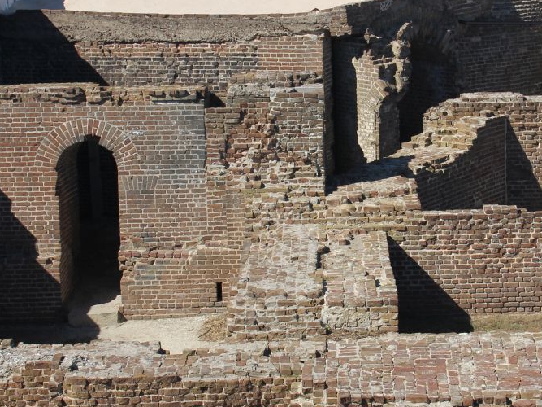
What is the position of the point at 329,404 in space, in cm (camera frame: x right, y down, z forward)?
(44, 149, 1094)

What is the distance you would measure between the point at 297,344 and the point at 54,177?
5.43 metres

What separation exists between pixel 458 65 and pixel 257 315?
10.1 metres

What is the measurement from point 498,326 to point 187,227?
3.88 meters

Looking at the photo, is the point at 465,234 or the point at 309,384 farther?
the point at 465,234

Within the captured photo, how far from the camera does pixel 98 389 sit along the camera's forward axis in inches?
455

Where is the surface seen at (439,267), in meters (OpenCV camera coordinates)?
(1.75, 0.67, 15.22)

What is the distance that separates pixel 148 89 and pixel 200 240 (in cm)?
182

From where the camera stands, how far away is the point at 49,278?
1688 cm

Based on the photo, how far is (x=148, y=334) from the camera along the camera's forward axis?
16.2m

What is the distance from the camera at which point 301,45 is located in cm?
1898

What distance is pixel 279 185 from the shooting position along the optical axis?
627 inches

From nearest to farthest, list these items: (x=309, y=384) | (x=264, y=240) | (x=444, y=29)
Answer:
1. (x=309, y=384)
2. (x=264, y=240)
3. (x=444, y=29)

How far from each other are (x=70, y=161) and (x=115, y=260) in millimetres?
1932

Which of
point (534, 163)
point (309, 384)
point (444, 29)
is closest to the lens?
point (309, 384)

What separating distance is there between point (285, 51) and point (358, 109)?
1.42 metres

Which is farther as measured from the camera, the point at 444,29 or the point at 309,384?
the point at 444,29

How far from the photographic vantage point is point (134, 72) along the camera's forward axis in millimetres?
19389

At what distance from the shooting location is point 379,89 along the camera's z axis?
19.4 meters

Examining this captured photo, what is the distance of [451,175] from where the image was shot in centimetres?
1731

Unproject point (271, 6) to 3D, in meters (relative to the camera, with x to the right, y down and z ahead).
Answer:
(0.01, -2.82, 20.94)

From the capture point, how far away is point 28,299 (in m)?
16.9

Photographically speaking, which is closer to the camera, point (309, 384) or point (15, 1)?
point (309, 384)
